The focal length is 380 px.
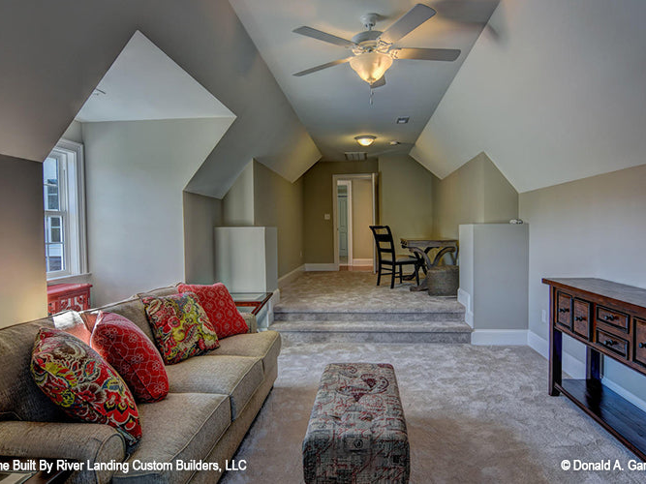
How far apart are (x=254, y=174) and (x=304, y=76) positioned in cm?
164

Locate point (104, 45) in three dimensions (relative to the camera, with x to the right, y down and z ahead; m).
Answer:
(-1.14, -1.02, 2.04)

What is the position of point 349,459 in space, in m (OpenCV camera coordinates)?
(0.11, 0.89, 1.55)

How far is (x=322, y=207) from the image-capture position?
27.9 ft

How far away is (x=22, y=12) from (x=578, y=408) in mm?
3741

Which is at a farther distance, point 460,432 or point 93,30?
point 460,432

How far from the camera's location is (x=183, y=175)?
3824mm

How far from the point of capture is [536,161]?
3.46m

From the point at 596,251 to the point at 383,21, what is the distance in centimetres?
236

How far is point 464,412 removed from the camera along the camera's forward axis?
8.54 ft

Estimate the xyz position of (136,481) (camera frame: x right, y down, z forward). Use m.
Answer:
(-0.63, 0.81, 1.31)

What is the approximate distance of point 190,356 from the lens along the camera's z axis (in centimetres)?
241

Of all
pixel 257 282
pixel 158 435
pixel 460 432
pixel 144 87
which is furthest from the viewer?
pixel 257 282

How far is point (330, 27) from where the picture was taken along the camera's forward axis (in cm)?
274

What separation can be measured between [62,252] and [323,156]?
512 cm

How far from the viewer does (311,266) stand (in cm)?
859

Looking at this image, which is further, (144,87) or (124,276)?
(124,276)

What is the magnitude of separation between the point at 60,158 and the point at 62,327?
8.51 ft

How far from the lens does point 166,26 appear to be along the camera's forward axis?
88.0 inches

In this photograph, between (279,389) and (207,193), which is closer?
(279,389)

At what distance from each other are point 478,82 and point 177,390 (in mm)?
3321

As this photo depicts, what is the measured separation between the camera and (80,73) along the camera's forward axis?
6.65 ft

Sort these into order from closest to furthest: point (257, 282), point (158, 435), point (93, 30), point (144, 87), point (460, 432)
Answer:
1. point (158, 435)
2. point (93, 30)
3. point (460, 432)
4. point (144, 87)
5. point (257, 282)
